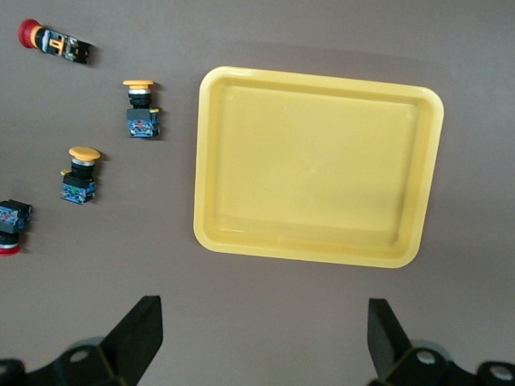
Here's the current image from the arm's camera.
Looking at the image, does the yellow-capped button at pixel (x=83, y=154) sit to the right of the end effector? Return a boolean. false
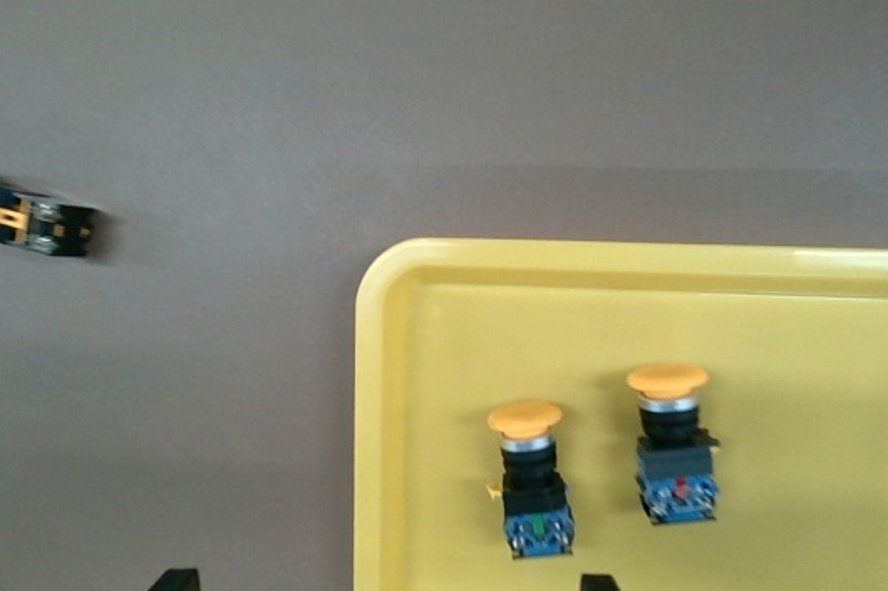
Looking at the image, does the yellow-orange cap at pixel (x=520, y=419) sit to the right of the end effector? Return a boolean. true
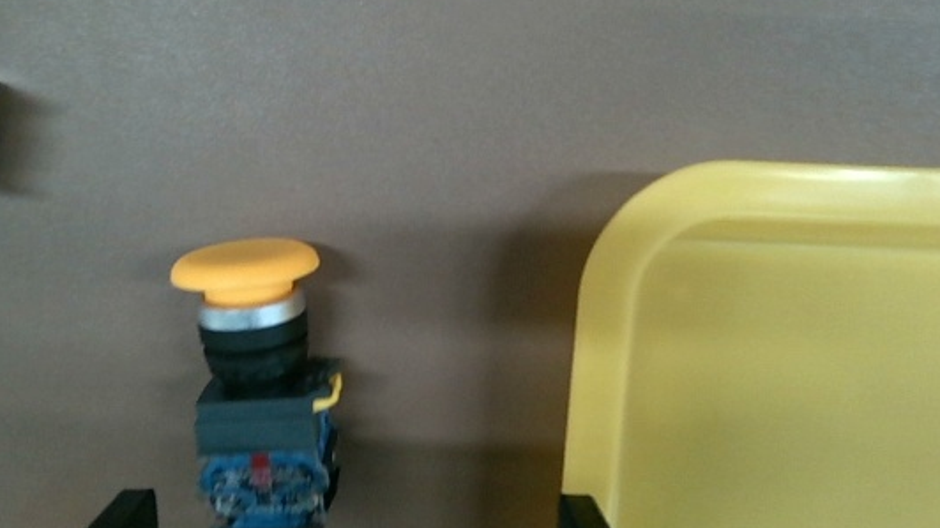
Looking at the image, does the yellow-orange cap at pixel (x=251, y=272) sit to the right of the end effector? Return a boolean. false
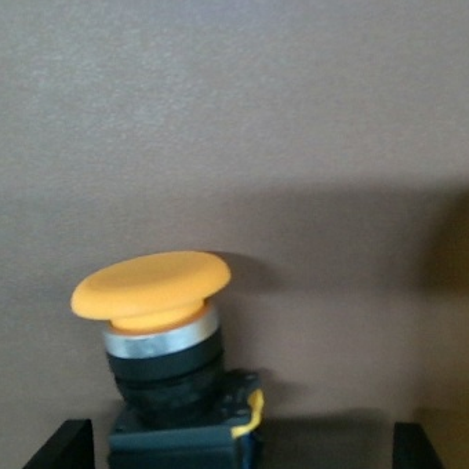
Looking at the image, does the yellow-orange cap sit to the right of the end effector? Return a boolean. false
